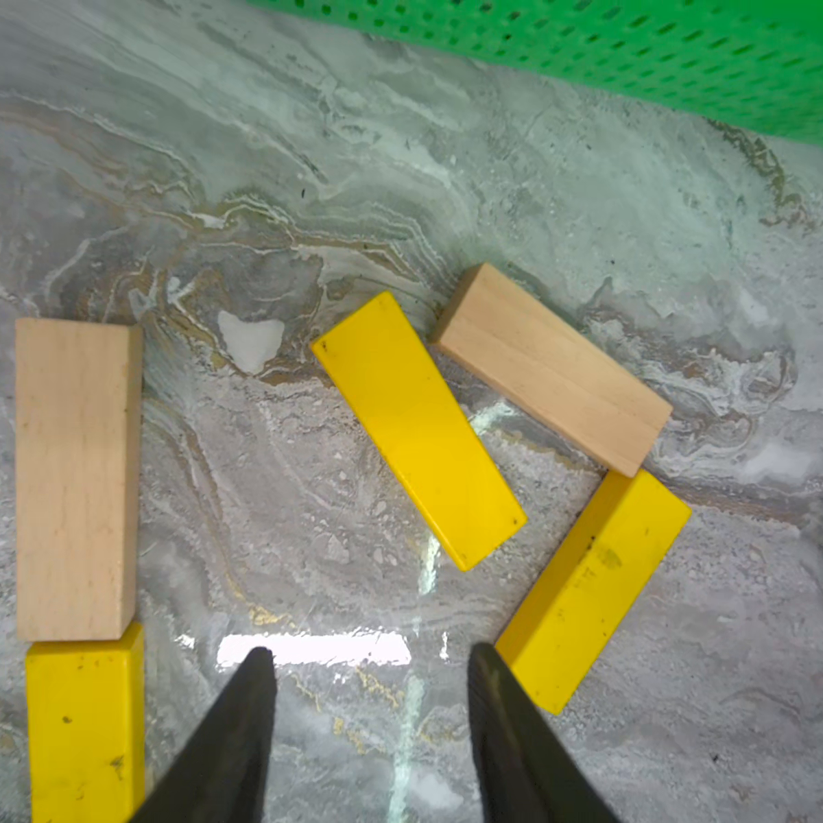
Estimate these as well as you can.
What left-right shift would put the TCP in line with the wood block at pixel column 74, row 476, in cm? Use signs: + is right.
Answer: -8.6
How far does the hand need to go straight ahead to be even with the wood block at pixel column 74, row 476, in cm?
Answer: 4.8
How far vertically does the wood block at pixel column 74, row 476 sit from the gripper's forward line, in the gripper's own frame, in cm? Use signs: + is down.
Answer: -1.0
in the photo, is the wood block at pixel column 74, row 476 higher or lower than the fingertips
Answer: higher
